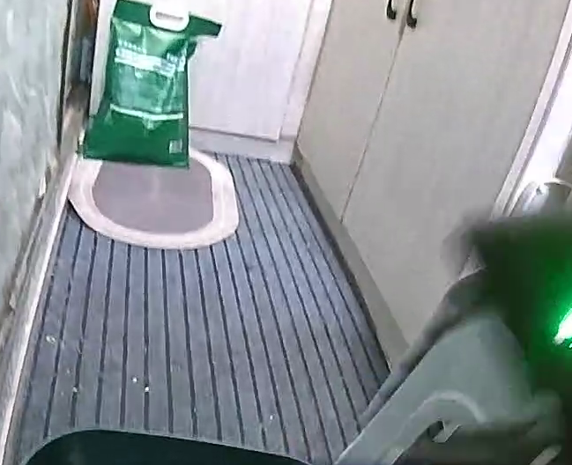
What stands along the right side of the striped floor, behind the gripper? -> It is a pale cabinet with dark handles.
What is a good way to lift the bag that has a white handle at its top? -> Grip the handle, lift slowly
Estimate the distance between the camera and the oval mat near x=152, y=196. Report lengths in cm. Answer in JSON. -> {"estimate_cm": 119.0}
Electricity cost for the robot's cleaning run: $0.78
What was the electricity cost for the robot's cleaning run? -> The electricity cost was $0.78.
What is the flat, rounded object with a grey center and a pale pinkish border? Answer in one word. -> Mat
